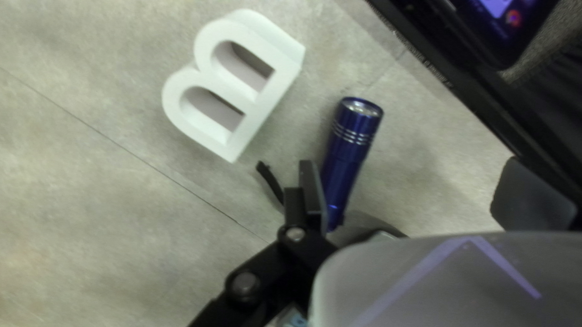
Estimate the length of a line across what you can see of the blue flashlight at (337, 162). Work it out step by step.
Real size ≈ 2.2 cm
Opposite edges: (324, 157), (359, 170)
Size in pixels = √((359 - 324)² + (170 - 157)²) = 37 px
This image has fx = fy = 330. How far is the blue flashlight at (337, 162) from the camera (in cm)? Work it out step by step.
Depth = focal length × real size / size in pixels = 330 × 2.2 / 37 = 19.6 cm
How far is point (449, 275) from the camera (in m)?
0.072
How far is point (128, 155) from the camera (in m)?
0.227
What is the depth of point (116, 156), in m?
0.229
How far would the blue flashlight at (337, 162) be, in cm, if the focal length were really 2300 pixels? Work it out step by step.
Depth = focal length × real size / size in pixels = 2300 × 2.2 / 37 = 136.8 cm
